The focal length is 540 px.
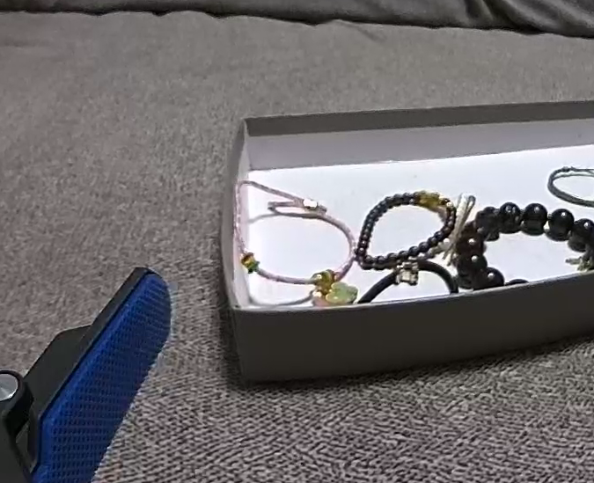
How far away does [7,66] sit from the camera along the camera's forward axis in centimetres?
53.7

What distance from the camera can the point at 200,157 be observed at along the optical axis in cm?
36.0

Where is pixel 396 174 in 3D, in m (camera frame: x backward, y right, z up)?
(-0.337, 0.063, 0.042)

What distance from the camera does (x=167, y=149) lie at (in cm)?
36.8

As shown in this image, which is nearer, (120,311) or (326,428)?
(120,311)

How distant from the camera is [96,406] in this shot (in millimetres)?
87

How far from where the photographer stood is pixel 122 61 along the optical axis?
558mm

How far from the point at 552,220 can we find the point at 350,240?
0.351 feet

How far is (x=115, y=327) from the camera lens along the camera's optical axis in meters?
0.096

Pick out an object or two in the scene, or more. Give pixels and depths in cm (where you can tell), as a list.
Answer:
- small dark beaded bracelet (403, 229)
- thin pink cord bracelet (293, 242)
- chunky black bead bracelet (531, 223)
- shallow grey box (478, 330): 18.8 cm

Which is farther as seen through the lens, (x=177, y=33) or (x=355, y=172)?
(x=177, y=33)

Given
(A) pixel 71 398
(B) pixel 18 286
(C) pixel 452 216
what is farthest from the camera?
(C) pixel 452 216

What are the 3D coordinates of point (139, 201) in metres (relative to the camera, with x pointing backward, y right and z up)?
(-0.310, -0.093, 0.020)

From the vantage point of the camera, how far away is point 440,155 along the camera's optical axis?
0.353 meters

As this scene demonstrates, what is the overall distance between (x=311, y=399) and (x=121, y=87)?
0.391 meters

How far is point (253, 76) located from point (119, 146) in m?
0.195

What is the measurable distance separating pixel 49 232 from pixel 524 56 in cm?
56.5

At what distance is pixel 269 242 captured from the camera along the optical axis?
0.276 m
